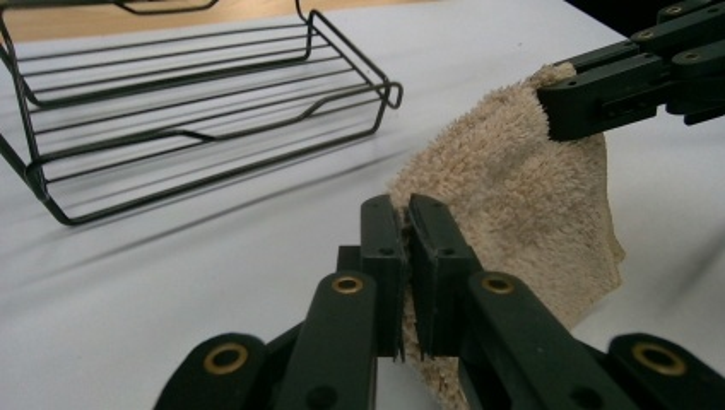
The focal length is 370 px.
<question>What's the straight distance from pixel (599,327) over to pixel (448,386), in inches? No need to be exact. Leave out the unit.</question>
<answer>6</answer>
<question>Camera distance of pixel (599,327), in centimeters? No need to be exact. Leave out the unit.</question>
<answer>21</answer>
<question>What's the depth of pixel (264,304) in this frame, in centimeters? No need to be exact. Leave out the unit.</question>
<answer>18</answer>
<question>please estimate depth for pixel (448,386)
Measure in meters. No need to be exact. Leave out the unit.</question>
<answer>0.11</answer>
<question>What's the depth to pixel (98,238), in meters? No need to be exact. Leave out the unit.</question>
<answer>0.19</answer>
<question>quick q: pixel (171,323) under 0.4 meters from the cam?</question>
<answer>Yes.</answer>
